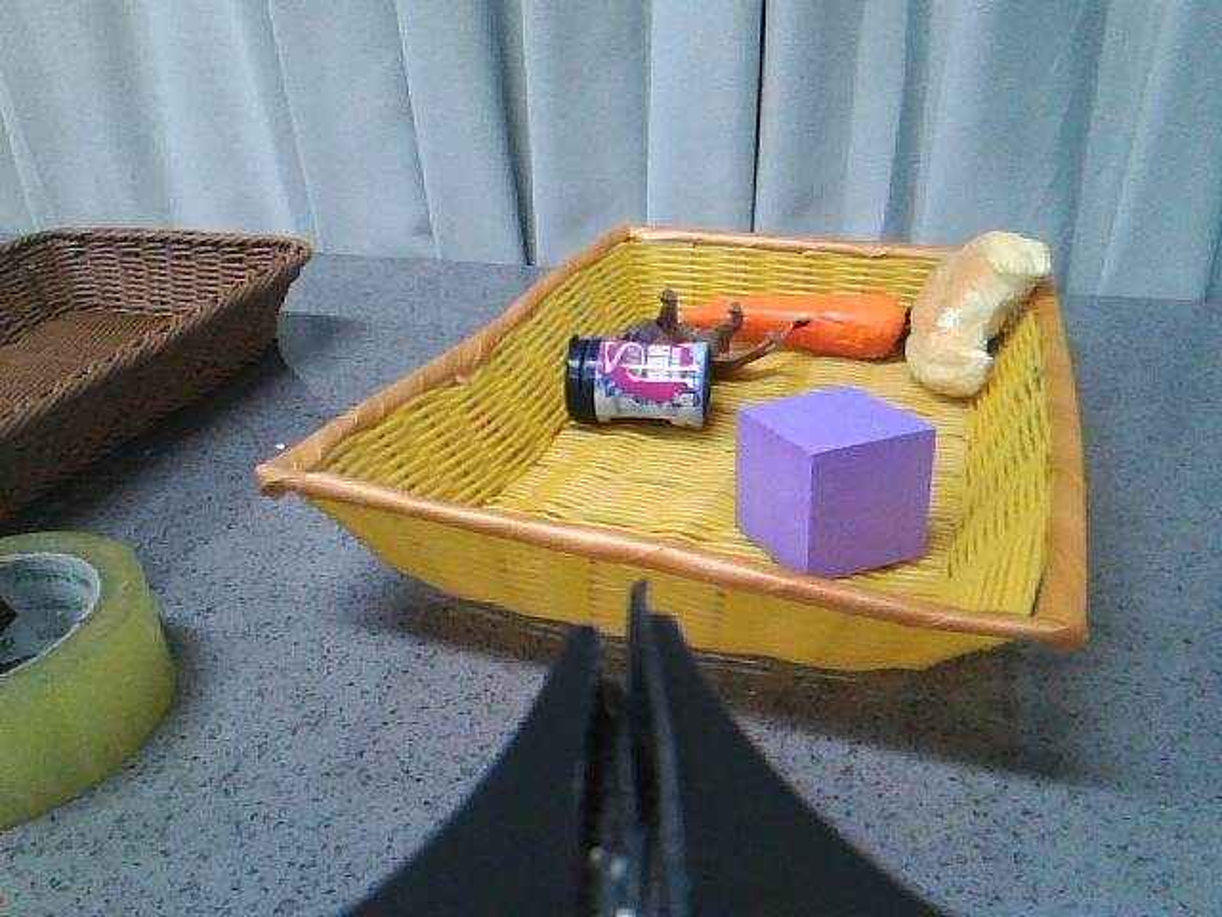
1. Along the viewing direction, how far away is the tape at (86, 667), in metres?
0.320 metres.
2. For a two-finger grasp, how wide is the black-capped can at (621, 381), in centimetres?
4.2 centimetres.
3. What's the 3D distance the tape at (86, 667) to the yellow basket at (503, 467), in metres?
0.210 metres.
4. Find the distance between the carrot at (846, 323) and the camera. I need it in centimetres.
59.2 centimetres.
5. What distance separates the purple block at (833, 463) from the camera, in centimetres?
37.1 centimetres.
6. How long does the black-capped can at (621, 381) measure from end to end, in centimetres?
7.8 centimetres.
